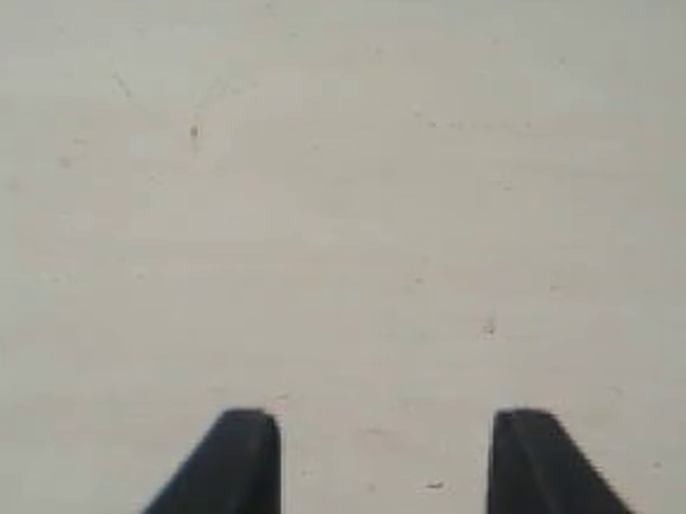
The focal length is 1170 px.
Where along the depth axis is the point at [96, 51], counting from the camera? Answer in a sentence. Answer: The distance from the camera to the point at [96, 51] is 60.3 cm.
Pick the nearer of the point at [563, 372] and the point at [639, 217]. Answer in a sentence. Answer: When the point at [563, 372] and the point at [639, 217] are compared by distance to the camera, the closer is the point at [563, 372].
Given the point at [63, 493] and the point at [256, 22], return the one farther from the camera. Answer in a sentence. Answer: Seen from the camera, of the point at [63, 493] and the point at [256, 22] the further one is the point at [256, 22].
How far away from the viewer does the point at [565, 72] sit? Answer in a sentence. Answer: The distance between the lens and the point at [565, 72] is 58.4 cm.
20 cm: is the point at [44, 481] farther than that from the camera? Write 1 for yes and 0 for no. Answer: 1
